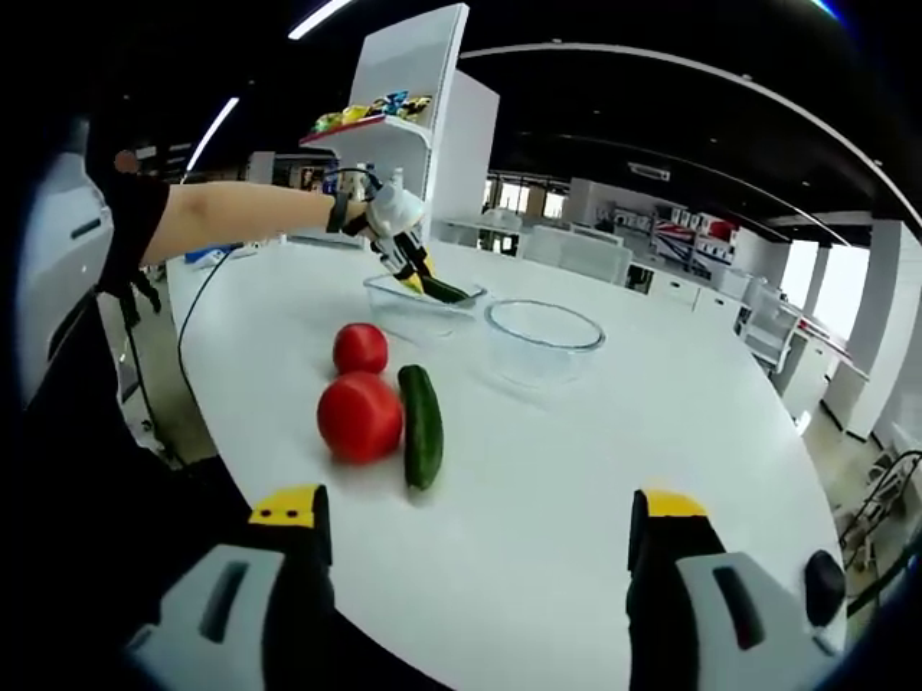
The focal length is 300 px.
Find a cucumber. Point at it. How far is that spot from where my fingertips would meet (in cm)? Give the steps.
Where the fingertips would meet: pixel (504, 469), depth ≈ 12.8 cm
Cucumber: pixel (424, 438), depth ≈ 24.0 cm
Ahead = object depth - fingertip depth = 24.0 - 12.8 = 11.2 cm
Right of the fingertips ≈ -5.6 cm
Down from the fingertips ≈ 2.1 cm
Straight-line distance = √(ahead² + right² + down²) = √(11.2² + (-5.6)² + 2.1²) = 12.7 cm
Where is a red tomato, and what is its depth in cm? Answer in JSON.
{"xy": [360, 411], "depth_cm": 21.8}
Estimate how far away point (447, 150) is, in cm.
264.1
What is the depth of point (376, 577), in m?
0.146
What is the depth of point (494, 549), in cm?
18.1
